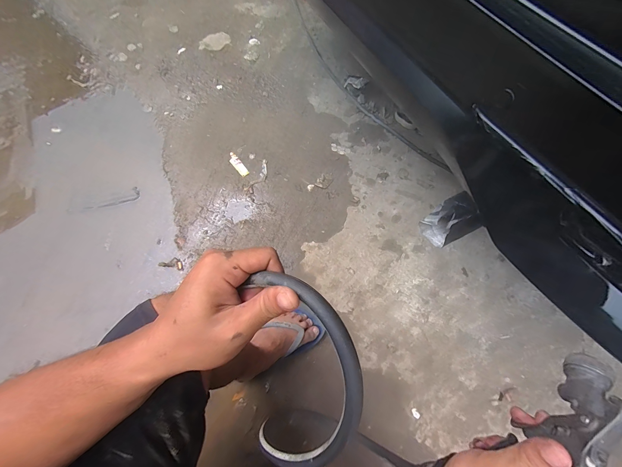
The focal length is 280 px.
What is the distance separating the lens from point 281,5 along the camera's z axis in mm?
1319

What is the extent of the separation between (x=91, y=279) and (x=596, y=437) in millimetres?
1137

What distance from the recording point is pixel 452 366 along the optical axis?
2.445 ft

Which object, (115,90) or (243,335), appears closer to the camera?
(243,335)

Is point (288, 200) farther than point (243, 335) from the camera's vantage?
Yes

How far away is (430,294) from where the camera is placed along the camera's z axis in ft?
2.664

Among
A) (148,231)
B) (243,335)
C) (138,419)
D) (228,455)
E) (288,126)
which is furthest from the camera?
(288,126)

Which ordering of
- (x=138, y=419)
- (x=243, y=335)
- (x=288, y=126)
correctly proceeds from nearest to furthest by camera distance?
(x=243, y=335) < (x=138, y=419) < (x=288, y=126)

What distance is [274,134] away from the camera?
1.046 meters

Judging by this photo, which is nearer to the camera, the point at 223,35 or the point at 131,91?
the point at 131,91

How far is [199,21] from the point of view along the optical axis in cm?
128.0

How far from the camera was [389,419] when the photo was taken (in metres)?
0.698

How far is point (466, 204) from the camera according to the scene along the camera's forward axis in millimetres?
537

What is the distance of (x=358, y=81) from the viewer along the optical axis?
1.080m

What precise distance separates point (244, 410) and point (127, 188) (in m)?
0.804

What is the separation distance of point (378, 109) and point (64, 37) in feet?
4.638

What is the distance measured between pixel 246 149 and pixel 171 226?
0.378 meters

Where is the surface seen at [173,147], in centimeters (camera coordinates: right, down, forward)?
(-51.0, -31.7, 103.2)

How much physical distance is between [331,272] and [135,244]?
25.31 inches

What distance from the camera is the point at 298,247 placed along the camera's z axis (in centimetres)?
87.3

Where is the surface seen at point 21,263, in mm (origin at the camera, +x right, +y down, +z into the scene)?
(-882, 93, 850)

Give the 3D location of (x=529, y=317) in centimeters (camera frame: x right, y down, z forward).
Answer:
(61.2, 23.6, 78.3)

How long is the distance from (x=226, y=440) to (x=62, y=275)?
0.719 meters
